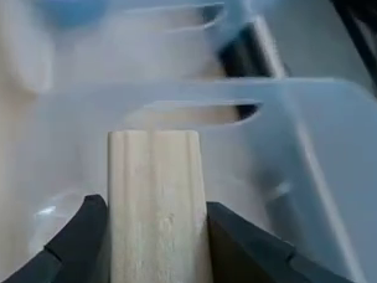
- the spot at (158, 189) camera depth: 0.10 m
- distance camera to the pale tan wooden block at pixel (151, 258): 0.09 m
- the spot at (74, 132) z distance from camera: 0.20 m
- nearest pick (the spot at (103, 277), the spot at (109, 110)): the spot at (103, 277)
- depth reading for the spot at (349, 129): 0.17 m
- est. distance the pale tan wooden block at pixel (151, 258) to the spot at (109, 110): 0.14 m
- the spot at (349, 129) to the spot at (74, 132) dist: 0.12 m
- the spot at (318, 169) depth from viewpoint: 0.19 m
